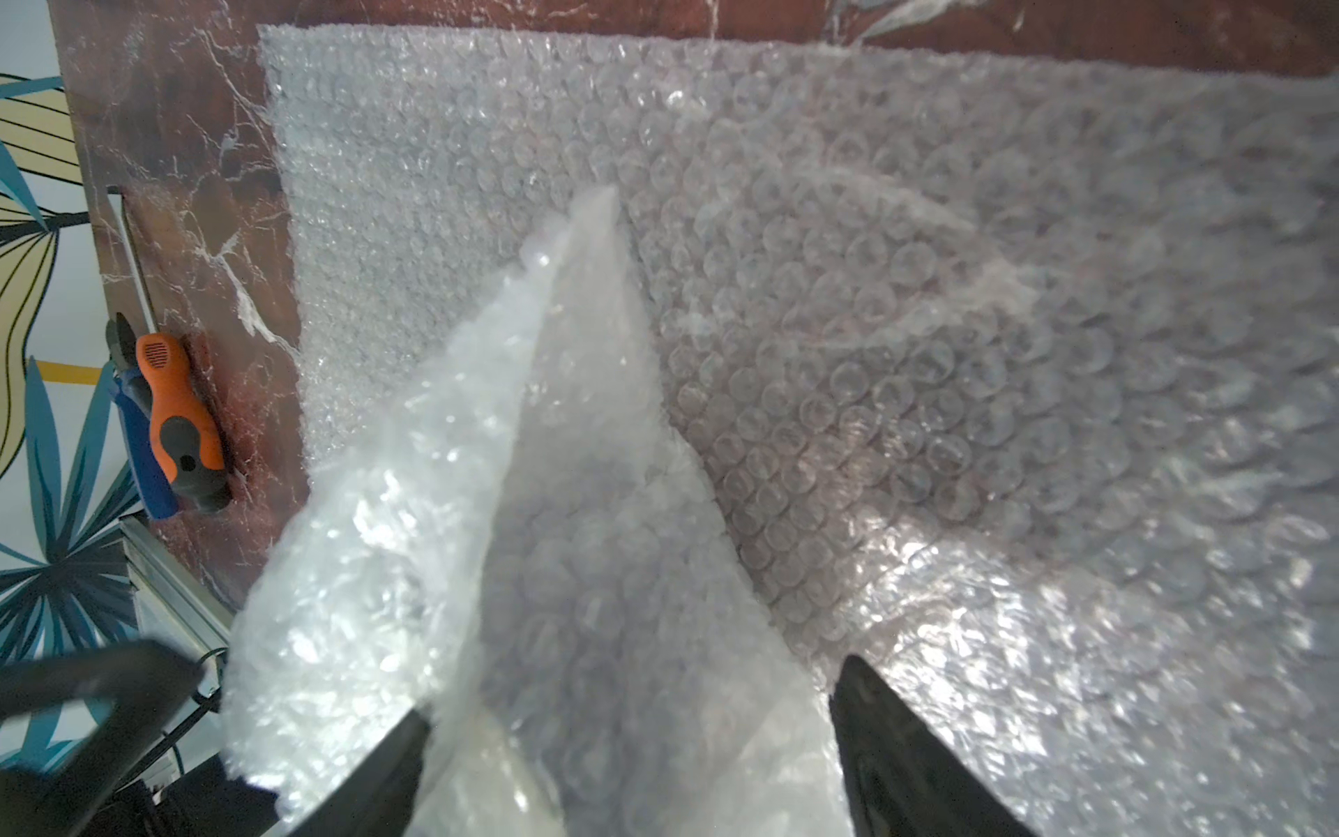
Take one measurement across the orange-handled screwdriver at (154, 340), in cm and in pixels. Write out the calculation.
Real span ≈ 21.1 cm
Opposite edges: (110, 188), (205, 511)
Apparent span = √((205 - 110)² + (511 - 188)²) = 337 px
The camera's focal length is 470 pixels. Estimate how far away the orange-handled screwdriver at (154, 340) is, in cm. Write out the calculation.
Distance from the camera = focal length × real span / apparent span = 470 × 21.1 / 337 = 29.4 cm
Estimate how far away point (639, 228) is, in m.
0.141
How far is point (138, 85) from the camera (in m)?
0.272
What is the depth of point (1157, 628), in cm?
10.3
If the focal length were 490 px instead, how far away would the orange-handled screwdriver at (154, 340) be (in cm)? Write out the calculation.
Distance from the camera = focal length × real span / apparent span = 490 × 21.1 / 337 = 30.7 cm
